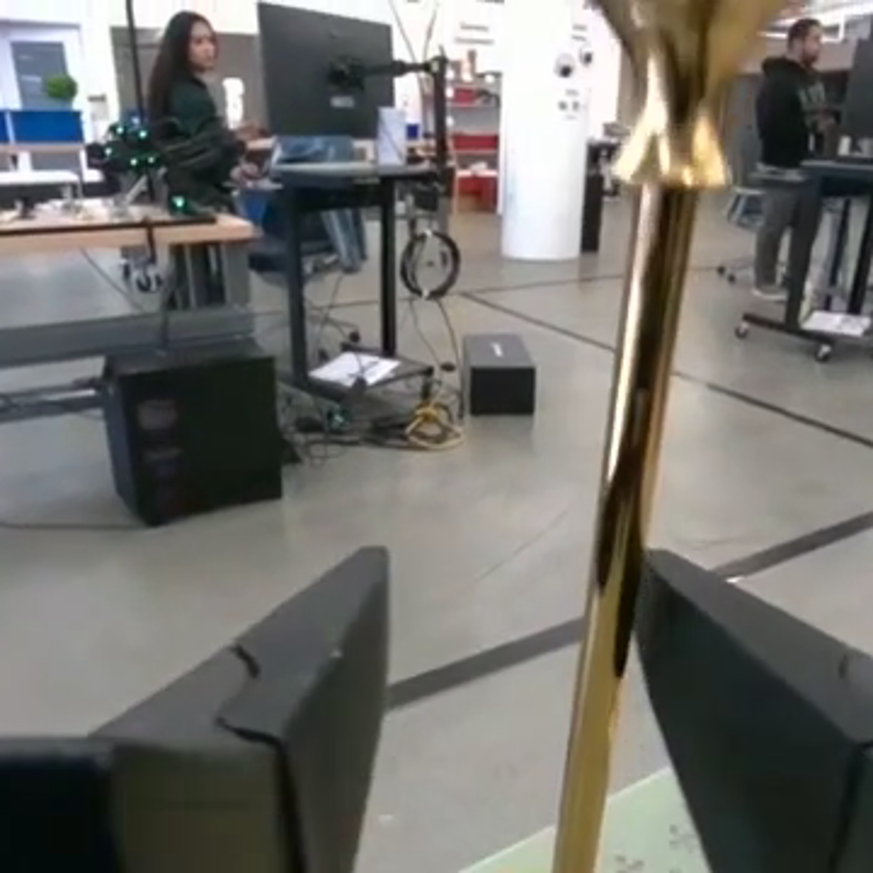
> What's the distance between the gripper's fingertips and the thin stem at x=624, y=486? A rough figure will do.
About 3 centimeters
